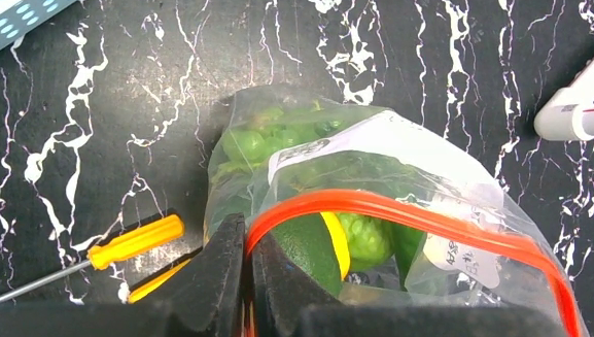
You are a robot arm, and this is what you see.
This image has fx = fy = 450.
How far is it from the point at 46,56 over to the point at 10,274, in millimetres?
154 mm
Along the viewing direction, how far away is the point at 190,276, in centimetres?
9.1 cm
